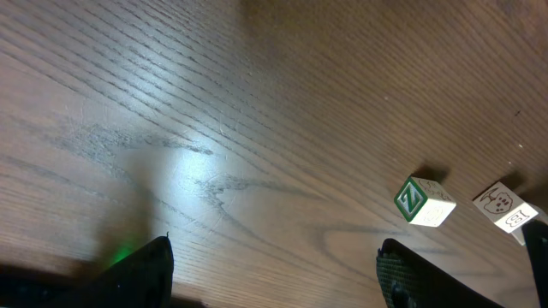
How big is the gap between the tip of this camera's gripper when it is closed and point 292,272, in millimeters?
230

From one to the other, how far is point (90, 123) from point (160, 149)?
0.047 m

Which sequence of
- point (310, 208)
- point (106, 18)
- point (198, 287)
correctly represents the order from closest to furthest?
point (106, 18) → point (310, 208) → point (198, 287)

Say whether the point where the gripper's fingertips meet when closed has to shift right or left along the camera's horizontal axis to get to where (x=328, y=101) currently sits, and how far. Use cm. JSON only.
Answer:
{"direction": "right", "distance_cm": 3.8}

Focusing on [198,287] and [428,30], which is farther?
[198,287]

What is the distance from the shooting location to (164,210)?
233 mm

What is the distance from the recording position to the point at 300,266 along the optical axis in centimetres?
29.9

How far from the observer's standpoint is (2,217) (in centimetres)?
21.8

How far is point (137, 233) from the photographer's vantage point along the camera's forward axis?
0.802 ft

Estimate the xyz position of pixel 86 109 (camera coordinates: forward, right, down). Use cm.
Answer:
(17.9, -12.4, -2.9)

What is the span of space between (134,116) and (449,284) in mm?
191

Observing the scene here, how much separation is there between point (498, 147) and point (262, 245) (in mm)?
230

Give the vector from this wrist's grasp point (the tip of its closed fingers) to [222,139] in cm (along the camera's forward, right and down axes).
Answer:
(10.8, -3.9, -4.4)

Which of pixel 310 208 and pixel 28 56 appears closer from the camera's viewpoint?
pixel 28 56

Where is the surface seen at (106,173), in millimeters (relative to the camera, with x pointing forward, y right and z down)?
(207, -127, 14)

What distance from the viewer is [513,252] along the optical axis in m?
0.335

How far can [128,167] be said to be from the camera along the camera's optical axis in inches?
8.14

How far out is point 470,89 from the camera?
0.672ft

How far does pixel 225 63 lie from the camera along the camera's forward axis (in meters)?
0.174

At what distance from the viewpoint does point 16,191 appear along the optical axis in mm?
206

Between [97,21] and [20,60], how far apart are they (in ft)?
0.171

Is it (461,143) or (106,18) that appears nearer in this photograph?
(106,18)

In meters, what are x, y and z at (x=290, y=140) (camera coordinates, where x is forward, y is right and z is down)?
(0.211, 0.011, -0.010)

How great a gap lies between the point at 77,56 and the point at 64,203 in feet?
0.399

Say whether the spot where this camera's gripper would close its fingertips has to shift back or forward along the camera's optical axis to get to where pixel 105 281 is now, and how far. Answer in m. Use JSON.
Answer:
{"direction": "back", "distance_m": 0.032}

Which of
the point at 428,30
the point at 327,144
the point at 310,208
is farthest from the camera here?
the point at 310,208

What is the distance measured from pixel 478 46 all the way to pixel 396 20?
0.065 metres
